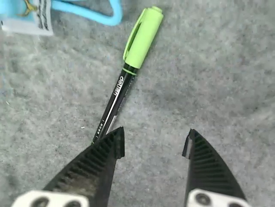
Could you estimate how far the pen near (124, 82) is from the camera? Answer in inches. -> approximately 5.5 in
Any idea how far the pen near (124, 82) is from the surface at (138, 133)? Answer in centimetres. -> approximately 4.9 cm
